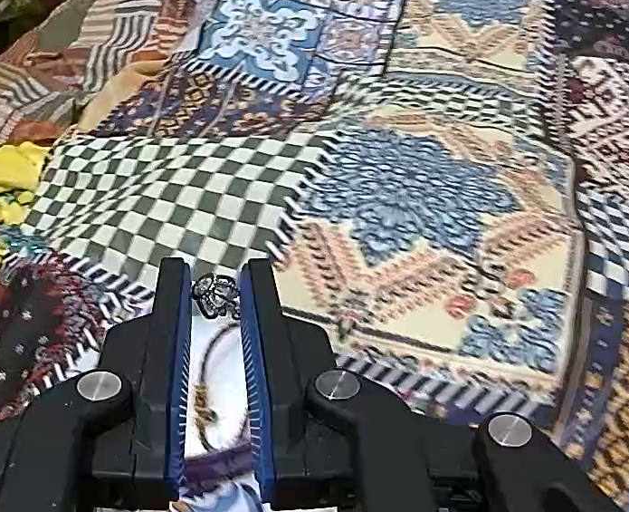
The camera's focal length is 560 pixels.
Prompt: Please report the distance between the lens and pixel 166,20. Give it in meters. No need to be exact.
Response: It's about 0.97 meters away.

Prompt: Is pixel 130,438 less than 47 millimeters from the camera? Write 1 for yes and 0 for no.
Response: 0

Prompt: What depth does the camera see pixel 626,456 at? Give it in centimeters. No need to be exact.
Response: That's 23 centimeters.

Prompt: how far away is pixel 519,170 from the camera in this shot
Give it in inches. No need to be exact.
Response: Its depth is about 15 inches.

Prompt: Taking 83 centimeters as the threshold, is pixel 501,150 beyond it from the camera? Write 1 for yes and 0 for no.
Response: 0

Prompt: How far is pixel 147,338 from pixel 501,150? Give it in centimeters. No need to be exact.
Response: Around 35 centimeters.

